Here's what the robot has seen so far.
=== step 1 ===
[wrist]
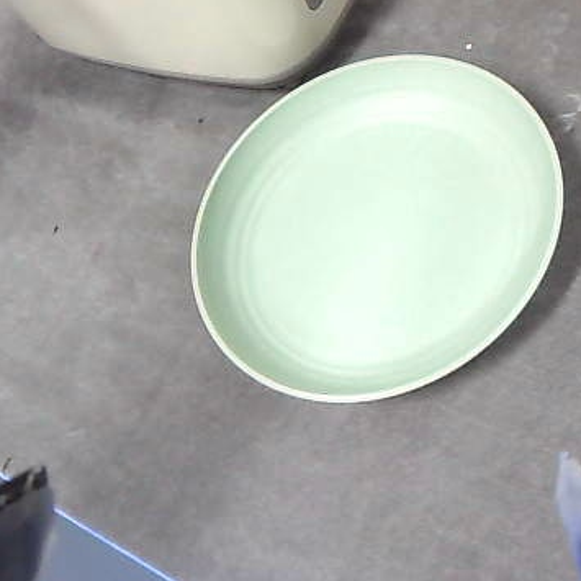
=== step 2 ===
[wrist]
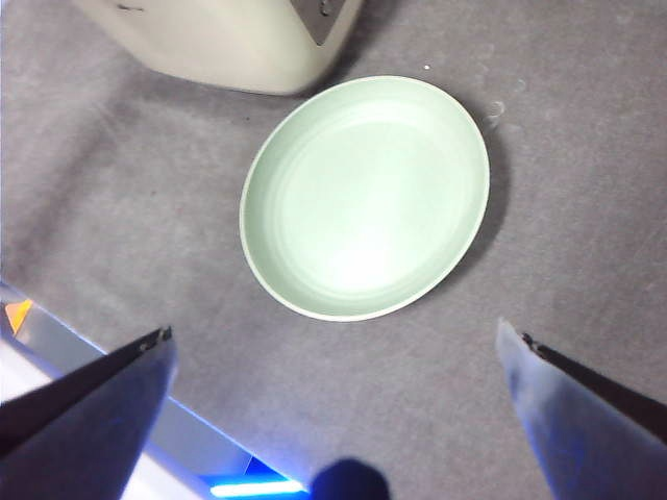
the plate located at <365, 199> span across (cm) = 19.7
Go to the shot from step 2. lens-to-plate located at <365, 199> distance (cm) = 36.6
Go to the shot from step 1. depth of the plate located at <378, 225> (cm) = 39.4
